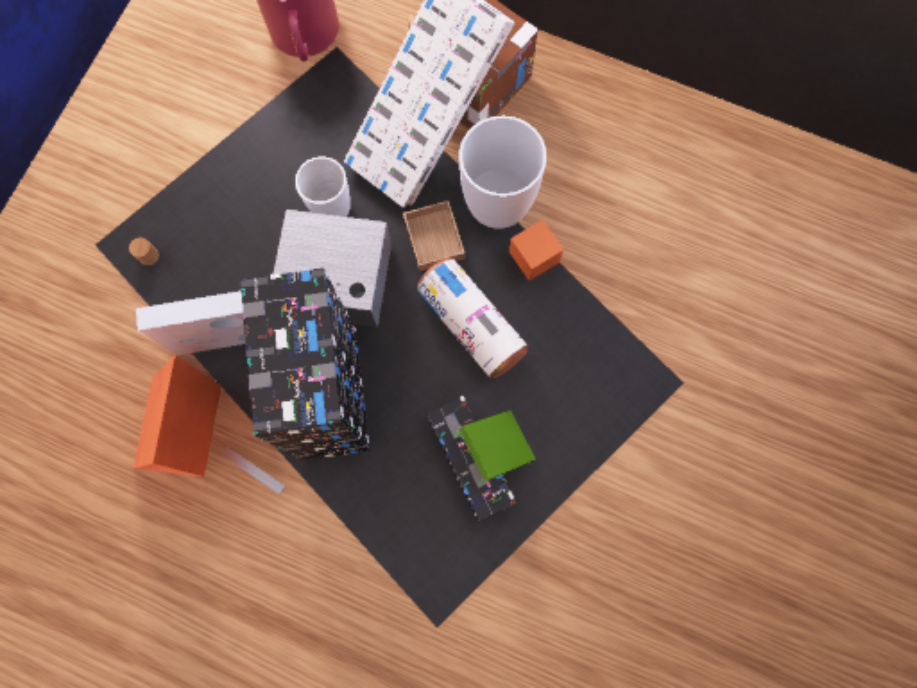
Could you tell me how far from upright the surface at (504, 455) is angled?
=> 45 deg.
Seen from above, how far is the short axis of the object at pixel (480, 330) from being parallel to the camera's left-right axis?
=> 37 deg.
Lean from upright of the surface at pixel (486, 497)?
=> 90 deg.
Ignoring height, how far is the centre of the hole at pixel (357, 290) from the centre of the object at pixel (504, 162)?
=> 20.2 centimetres.
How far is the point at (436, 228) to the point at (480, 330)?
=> 15.3 centimetres.
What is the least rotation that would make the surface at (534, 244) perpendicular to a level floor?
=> 90 deg.
